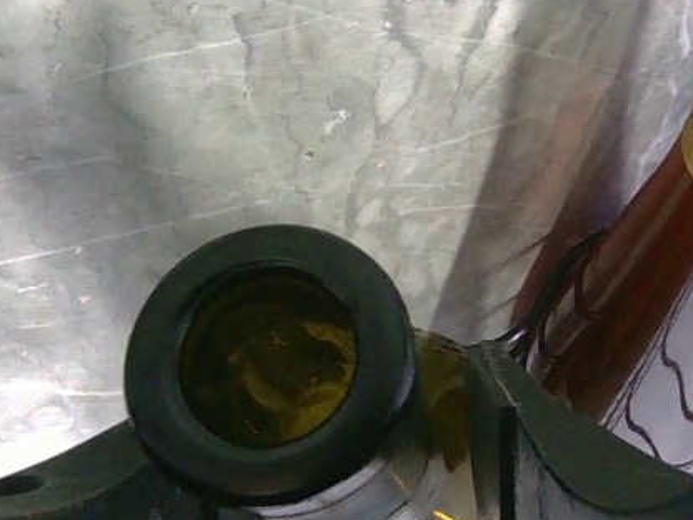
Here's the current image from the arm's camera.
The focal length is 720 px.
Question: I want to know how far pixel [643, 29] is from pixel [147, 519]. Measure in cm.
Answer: 13.3 cm.

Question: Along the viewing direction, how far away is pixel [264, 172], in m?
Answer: 0.139 m.

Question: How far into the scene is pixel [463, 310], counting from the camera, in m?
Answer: 0.246 m.

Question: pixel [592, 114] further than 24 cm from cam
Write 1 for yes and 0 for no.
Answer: 0

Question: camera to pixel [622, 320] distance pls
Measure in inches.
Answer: 7.0 in.

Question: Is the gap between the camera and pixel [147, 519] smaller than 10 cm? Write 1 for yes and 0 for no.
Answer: 1

